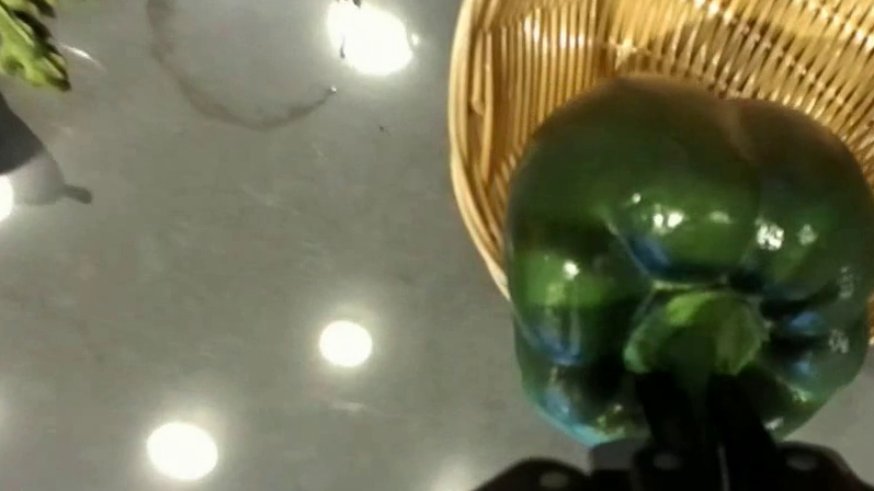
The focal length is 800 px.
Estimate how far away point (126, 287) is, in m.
0.294
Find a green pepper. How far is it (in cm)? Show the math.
Pixel: (695, 251)
Edge pixels: (690, 83), (698, 398)
Size in the image = √((698 − 690)² + (398 − 83)²) = 315 px
Real size ≈ 6.3 cm
Depth = focal length × real size / size in the image = 800 × 6.3 / 315 = 16.0 cm
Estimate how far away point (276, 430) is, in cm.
32.9
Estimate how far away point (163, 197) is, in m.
0.275
